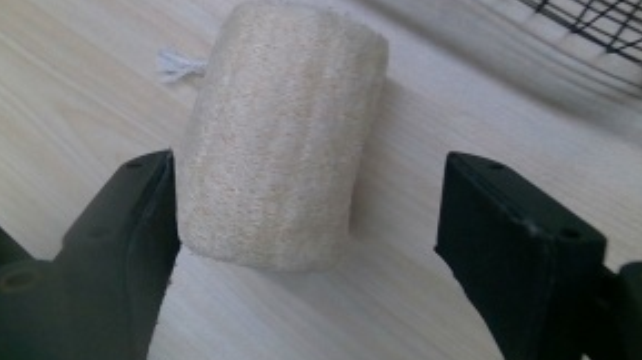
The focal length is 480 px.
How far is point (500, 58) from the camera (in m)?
0.18
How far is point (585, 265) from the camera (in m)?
0.07
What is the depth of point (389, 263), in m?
0.19
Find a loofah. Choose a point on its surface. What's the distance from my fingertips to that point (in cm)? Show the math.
Where the fingertips would meet: pixel (304, 183), depth ~ 11.2 cm
Loofah: pixel (278, 141), depth ~ 14.1 cm
Forward = object depth - fingertip depth = 14.1 - 11.2 = 2.9 cm
Right of the fingertips ~ -0.5 cm
Down from the fingertips ~ -1.1 cm
Distance = sqrt(forward**2 + right**2 + down**2) = sqrt(2.9**2 + (-0.5)**2 + (-1.1)**2) = 3.1 cm
